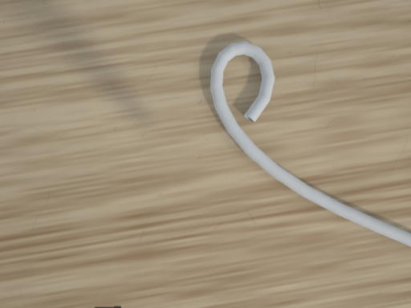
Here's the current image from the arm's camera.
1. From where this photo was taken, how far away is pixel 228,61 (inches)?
Around 6.7 in.
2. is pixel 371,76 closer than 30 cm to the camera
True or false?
True.
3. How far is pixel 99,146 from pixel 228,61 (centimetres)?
Around 8.3 cm.
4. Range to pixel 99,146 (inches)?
Around 6.6 in.
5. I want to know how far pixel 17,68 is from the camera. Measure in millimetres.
Around 167 mm.
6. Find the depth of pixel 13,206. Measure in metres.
Around 0.167 m.
